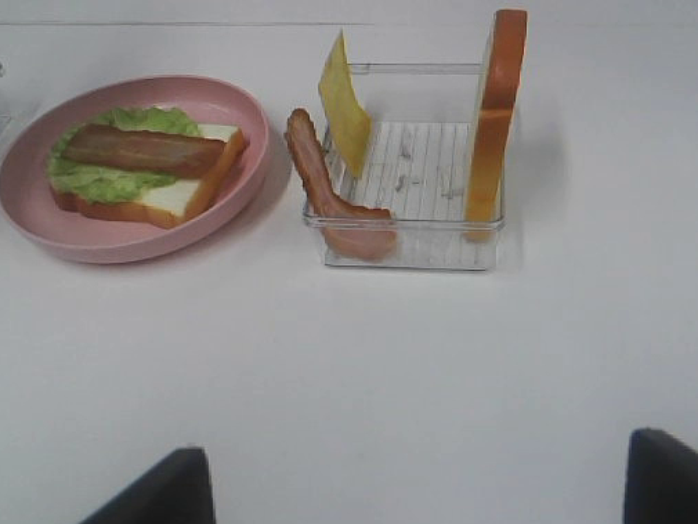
Is it untrue that the bread slice at (505, 51) is not left of the sandwich at (154, 166)?
No
With the camera turned upside down around its lens axis, which side of the bread slice at (505, 51) would the sandwich at (154, 166) be on, left or right?
Right
